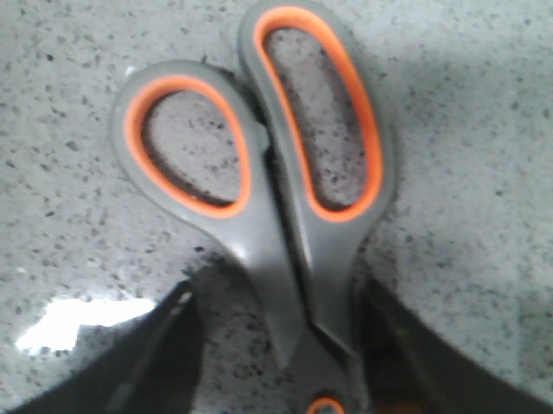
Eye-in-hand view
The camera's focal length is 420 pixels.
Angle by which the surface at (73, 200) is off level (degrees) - 0°
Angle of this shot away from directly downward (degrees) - 6°
